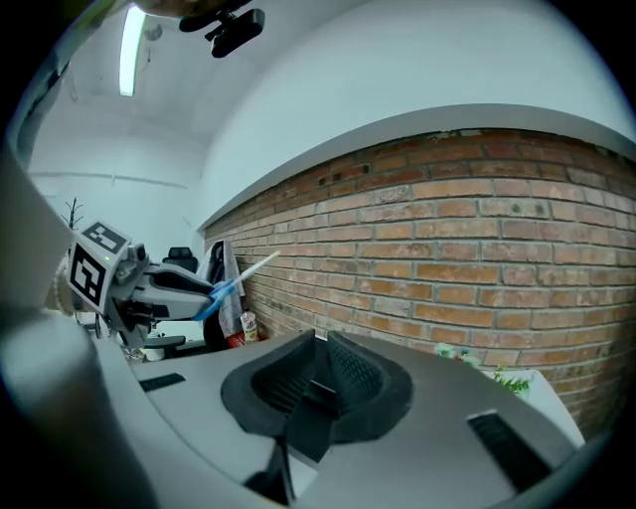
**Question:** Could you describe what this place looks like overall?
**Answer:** It's an indoor room seen through a round fisheye lens, with white upper walls and a long stretch of exposed brick. Pale grey robot parts fill the foreground, and a robotic arm with black-and-white square markers is on the left. Some clutter and green leaves can be seen further back.

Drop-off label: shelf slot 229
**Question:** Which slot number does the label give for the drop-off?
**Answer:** Slot 229

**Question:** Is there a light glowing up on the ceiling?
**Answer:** Yes, a long bright one.

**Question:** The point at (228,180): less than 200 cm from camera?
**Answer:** yes

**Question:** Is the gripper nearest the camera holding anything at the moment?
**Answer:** No, nothing visible in it.

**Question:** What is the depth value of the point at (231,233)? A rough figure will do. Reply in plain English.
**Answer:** The distance from the camera to the point at (231,233) is 129 cm.

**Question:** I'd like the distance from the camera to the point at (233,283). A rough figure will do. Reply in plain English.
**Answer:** The depth of the point at (233,283) is 19 cm.

